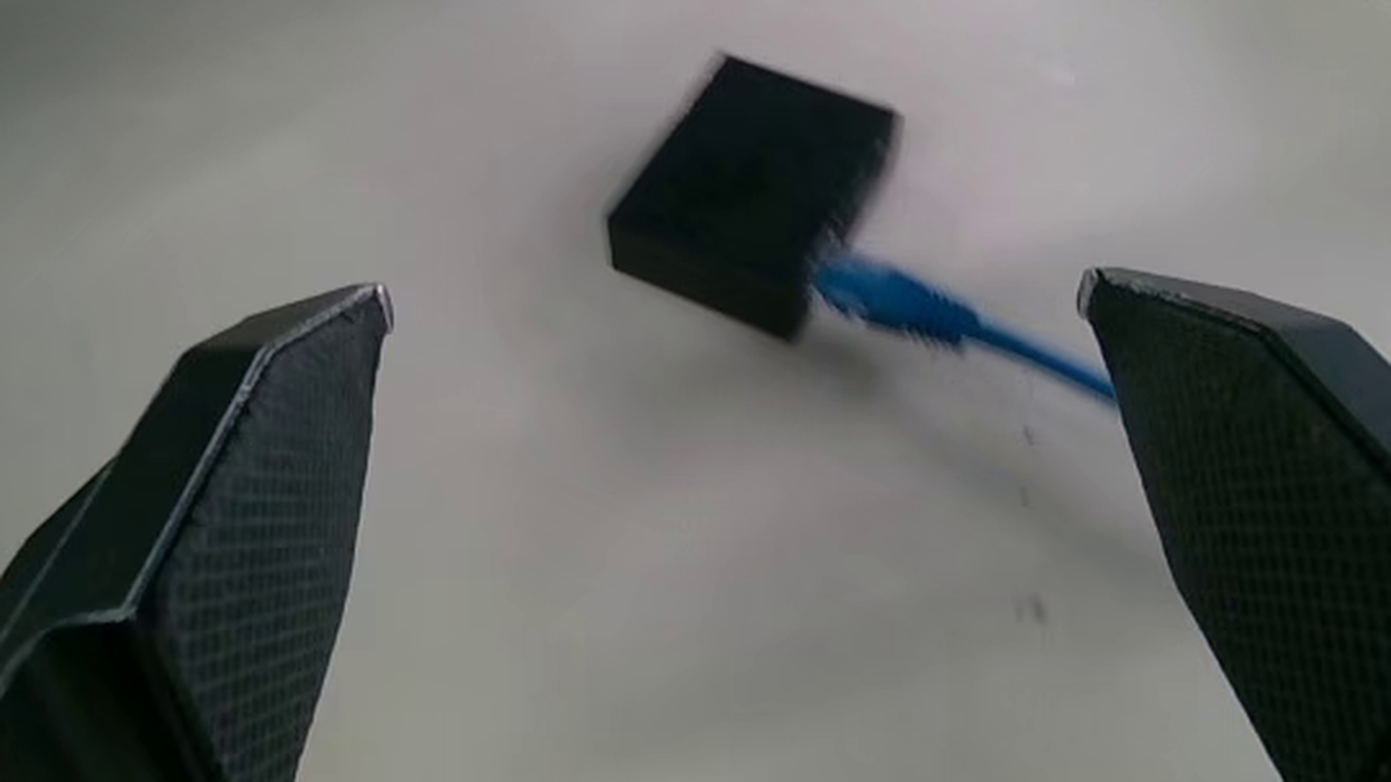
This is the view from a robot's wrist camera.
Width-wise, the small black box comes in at 0.042 m.
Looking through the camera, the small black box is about 0.203 m away.
